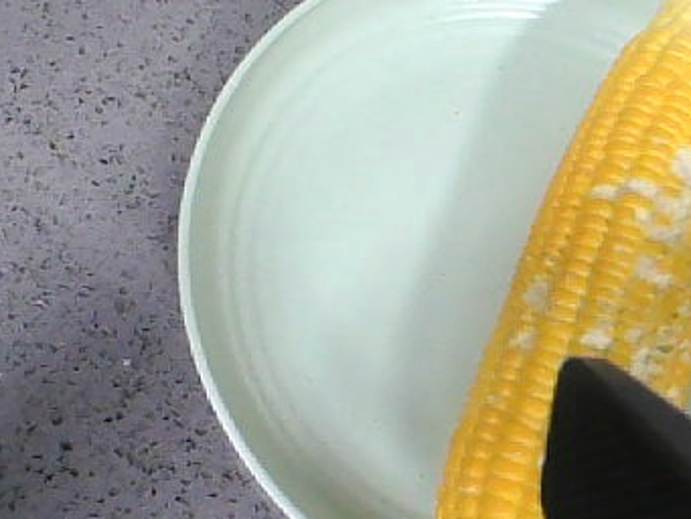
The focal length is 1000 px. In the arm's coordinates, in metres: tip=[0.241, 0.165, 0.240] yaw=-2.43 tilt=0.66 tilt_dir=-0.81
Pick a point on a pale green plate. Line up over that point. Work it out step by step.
Pale green plate: at (313, 232)
Going straight down, the gripper lands at: (256, 454)
Gap right in the image: about 0.016 m
Gap up in the image: about 0.063 m
Image right, in the arm's axes = (cos(yaw), sin(yaw)) = (cos(-2.43), sin(-2.43)) = (-0.757, -0.653)
Image up, in the arm's axes = (-sin(yaw), cos(yaw)) = (0.653, -0.757)
Move = gap right * image right + gap up * image up = 0.016 * (-0.757, -0.653) + 0.063 * (0.653, -0.757) = (0.029, -0.058) m
Target = tip + move = (0.241, 0.165) + (0.029, -0.058) = (0.270, 0.107) m
Length of the move = sqrt(0.029^2 + (-0.058)^2) = 0.065 m
Lined up already (within 0.02 m)? 0.065 >= 0.02, so no
